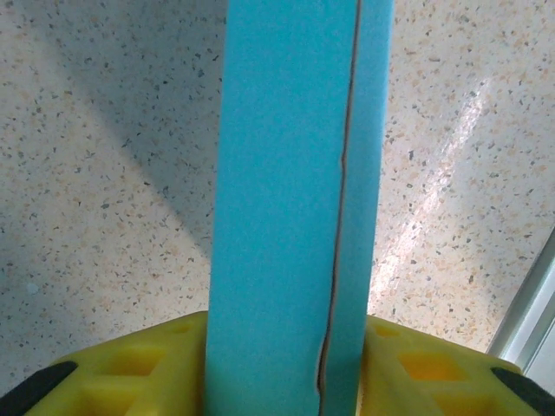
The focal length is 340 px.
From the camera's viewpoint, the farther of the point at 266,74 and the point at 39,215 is the point at 39,215.
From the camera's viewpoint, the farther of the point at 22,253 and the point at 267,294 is the point at 22,253.
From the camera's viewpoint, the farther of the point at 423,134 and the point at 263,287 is the point at 423,134.
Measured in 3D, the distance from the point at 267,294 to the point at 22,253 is 0.208 m.
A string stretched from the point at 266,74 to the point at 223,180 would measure 0.023 m.
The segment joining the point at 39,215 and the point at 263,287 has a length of 0.195 m.
